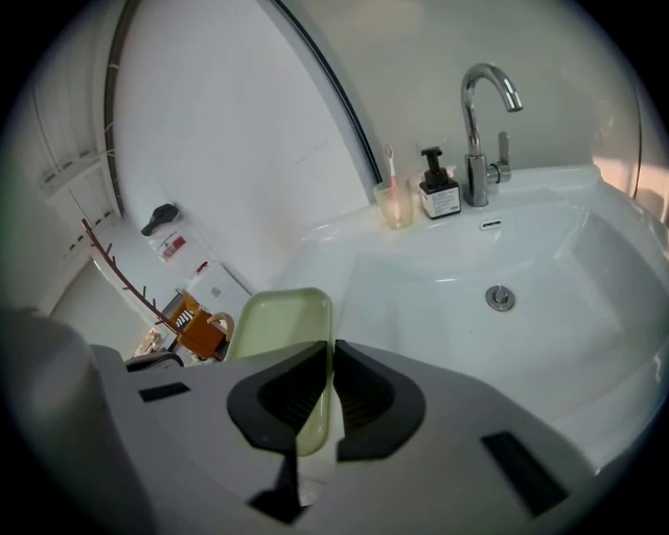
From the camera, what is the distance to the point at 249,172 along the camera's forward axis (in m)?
0.45

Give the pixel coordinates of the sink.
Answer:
[585,283]

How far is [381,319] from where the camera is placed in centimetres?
26.8

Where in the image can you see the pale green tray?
[274, 327]

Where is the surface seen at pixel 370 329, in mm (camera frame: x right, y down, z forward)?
(59, 109, 251)

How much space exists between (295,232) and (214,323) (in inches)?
29.03

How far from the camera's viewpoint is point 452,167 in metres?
0.36

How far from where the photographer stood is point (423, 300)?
29.7 centimetres

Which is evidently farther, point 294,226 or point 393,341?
point 294,226

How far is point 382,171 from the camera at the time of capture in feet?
1.46

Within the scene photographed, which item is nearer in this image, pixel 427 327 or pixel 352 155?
pixel 427 327

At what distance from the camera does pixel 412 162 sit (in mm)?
400

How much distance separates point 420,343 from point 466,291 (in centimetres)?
15.8

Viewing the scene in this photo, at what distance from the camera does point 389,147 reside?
293 millimetres

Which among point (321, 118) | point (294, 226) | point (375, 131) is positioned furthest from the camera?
point (294, 226)

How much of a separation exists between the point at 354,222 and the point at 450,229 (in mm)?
239

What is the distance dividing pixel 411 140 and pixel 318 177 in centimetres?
29.4

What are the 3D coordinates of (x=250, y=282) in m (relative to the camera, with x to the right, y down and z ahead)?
(-0.590, 0.125, 1.017)

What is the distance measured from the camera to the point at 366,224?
404 mm
